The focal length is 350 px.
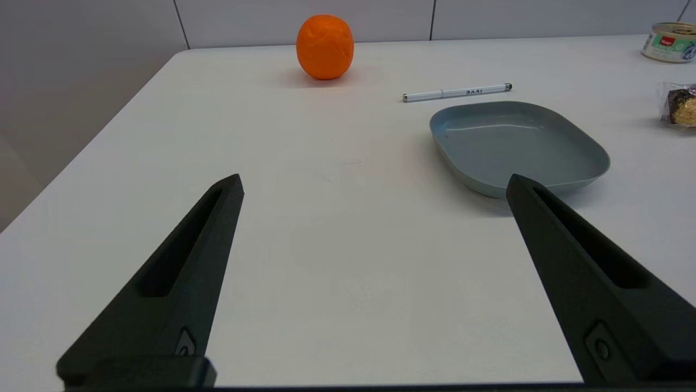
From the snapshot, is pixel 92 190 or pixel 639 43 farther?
pixel 639 43

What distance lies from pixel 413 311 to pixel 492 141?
0.199m

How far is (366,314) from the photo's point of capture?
0.682 feet

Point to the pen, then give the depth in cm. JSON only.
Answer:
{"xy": [457, 92], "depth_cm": 41.7}

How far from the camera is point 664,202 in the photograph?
27.4 cm

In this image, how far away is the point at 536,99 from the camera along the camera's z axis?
412 millimetres

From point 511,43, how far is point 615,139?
0.971 feet

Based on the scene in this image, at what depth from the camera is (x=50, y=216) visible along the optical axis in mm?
279

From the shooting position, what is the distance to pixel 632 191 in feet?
0.931

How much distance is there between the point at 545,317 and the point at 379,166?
175mm

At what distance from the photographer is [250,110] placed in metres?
0.406

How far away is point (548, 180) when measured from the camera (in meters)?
0.289

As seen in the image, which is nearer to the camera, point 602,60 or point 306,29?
point 306,29

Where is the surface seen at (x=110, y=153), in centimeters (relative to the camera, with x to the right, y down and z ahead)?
(-24.2, -4.7, 34.6)

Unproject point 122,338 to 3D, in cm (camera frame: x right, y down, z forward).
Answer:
(-4.2, 2.5, 6.4)

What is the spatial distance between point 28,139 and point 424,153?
763 mm

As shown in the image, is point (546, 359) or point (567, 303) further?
point (546, 359)

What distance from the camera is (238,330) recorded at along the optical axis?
0.202 meters
